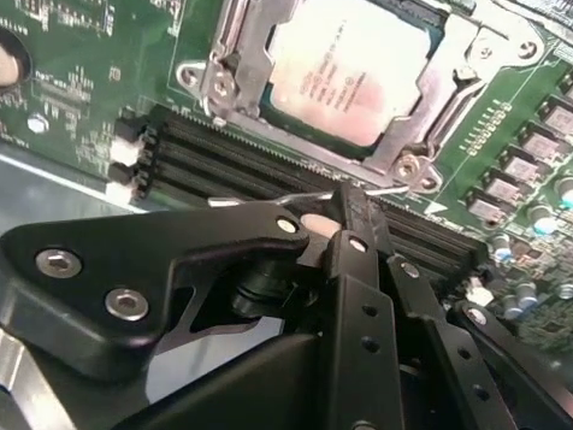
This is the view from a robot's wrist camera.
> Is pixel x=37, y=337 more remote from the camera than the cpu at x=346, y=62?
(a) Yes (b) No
b
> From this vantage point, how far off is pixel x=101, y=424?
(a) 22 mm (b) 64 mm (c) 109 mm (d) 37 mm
b
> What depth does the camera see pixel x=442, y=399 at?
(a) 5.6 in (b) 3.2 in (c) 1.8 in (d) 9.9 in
b
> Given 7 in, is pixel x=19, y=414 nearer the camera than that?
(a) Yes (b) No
a
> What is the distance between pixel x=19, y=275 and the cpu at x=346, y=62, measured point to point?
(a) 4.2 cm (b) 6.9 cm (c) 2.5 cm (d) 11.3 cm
d
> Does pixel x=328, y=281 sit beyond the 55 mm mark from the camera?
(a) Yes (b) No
a
